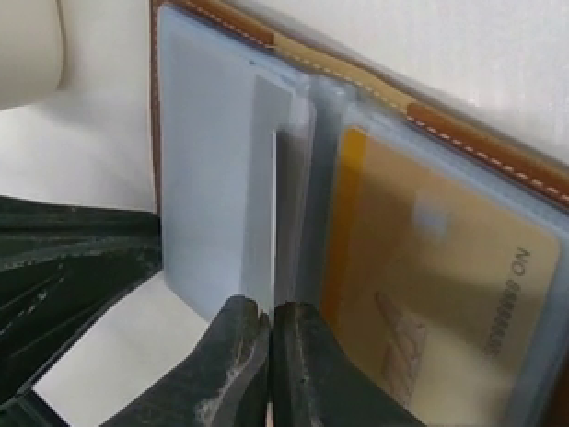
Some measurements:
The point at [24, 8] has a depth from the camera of 25.2 centimeters.
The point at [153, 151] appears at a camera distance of 24.1 centimeters.
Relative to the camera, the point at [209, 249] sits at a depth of 21.4 centimeters.
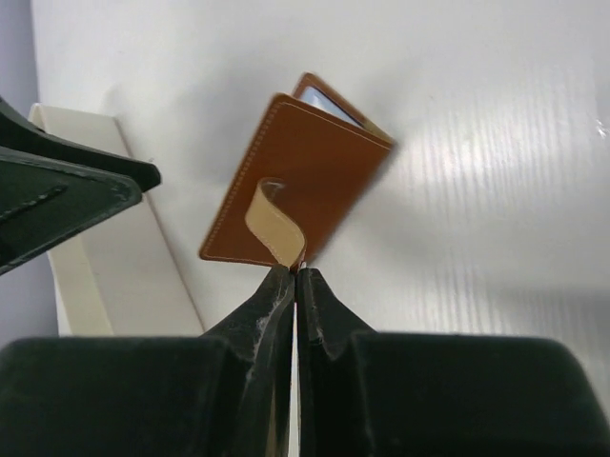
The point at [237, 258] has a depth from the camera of 22.1 centimeters.
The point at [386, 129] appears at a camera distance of 21.3 centimeters.
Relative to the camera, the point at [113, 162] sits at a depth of 24.0 centimeters.
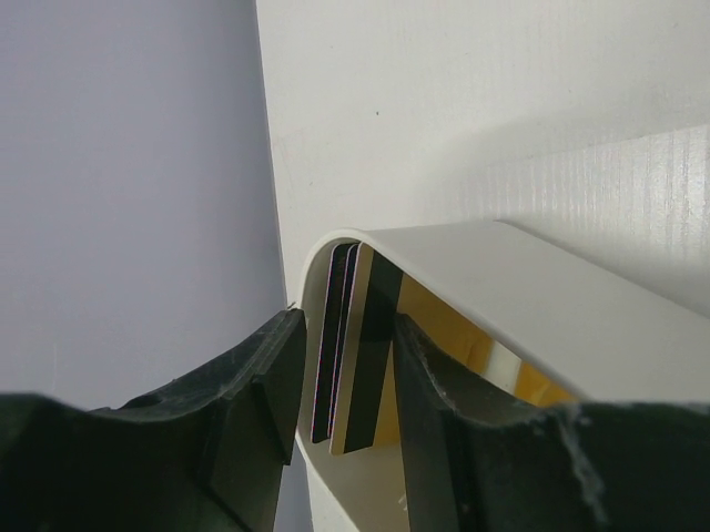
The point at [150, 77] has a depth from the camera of 32.5 centimeters.
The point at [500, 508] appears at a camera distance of 4.2 centimeters.
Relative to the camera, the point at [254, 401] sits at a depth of 8.4 centimeters.
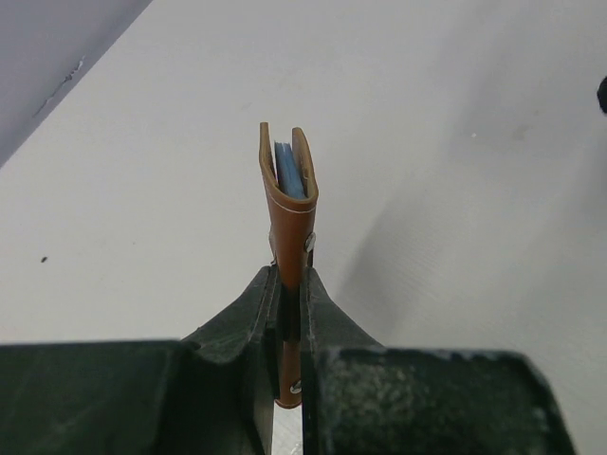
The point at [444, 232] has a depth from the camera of 31.2 centimeters.
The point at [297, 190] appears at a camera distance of 11.3 centimeters.
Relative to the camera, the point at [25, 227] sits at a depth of 40.1 centimeters.
